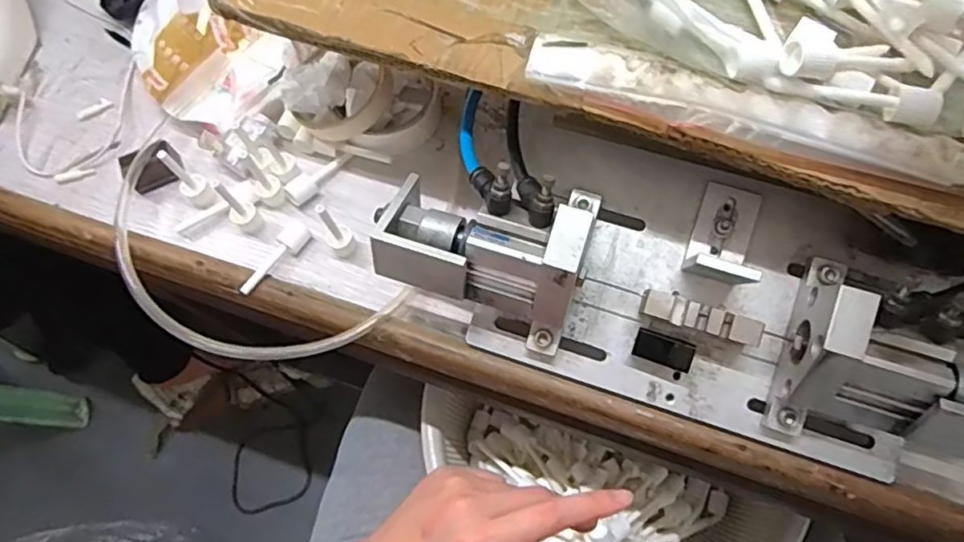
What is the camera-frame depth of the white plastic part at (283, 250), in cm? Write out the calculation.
Edges: (305, 225), (242, 295)
Actual span across the line of sight ≈ 7.0 cm
Span in pixels = √((305 - 242)² + (295 - 225)²) = 94 px
Focal length ≈ 610 px
Depth = focal length · actual span / span in pixels = 610 · 7.0 / 94 = 45.4 cm
